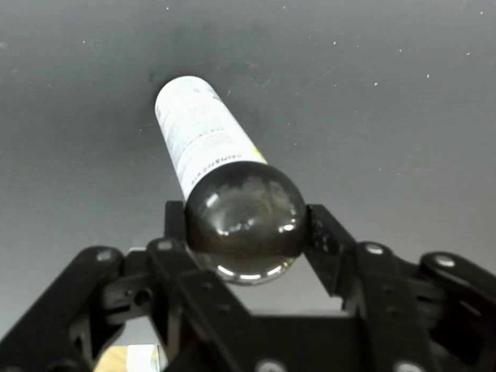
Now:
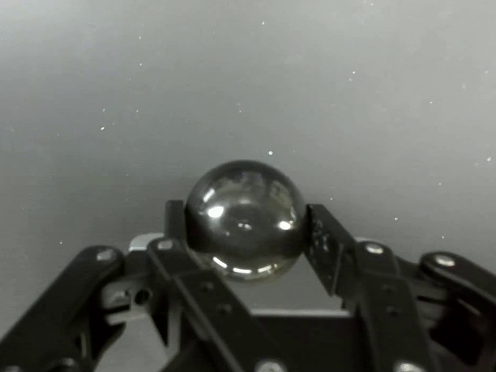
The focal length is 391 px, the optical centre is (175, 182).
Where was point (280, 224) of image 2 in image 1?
moved
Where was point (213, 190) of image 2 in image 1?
moved
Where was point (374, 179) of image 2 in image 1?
out of view
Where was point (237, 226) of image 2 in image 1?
moved
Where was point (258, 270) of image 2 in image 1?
moved
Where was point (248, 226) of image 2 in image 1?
moved
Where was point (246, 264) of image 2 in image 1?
moved
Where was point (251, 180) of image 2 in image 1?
moved
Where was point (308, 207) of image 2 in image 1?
on the gripper
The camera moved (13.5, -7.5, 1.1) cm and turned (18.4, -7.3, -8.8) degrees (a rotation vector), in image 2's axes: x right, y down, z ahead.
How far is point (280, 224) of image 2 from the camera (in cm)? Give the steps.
In image 1: it moved, so can't triangulate
Estimated depth ≈ 15.1 cm
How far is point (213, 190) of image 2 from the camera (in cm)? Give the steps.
In image 1: it moved, so can't triangulate
Estimated depth ≈ 15.6 cm
